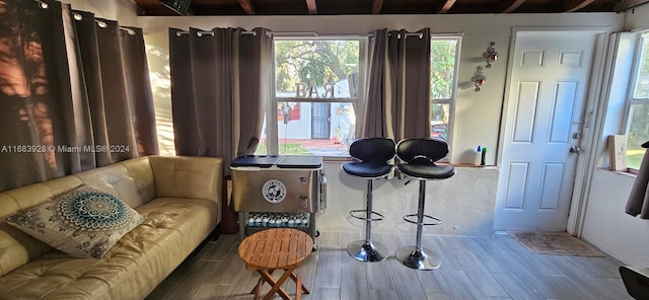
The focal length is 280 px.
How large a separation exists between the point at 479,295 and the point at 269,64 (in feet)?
8.75

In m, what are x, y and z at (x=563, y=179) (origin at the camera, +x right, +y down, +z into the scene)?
(2.54, 0.32, 3.00)

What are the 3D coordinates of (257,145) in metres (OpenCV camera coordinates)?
(-0.69, -0.05, 2.90)

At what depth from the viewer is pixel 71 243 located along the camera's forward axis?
1604 millimetres

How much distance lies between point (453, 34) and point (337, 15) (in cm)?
115

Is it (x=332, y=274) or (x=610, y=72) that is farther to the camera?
(x=610, y=72)

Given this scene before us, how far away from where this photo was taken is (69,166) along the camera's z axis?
81.0 inches

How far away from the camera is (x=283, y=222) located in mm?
2648

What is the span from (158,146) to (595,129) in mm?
4434

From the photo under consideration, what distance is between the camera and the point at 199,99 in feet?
9.33

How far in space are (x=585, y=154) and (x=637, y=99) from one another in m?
0.62

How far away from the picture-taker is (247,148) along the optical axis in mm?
2887

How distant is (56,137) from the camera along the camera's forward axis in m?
1.97

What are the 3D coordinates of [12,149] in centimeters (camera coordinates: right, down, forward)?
(-190, 0, 172)

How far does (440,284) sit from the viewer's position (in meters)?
2.15

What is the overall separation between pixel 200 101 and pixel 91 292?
1.91 metres

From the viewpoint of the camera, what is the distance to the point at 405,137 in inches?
111

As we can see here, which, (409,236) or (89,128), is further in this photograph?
(409,236)

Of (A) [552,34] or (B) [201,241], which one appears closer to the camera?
(B) [201,241]

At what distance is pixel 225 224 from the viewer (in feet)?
9.45

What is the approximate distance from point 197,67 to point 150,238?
170 cm
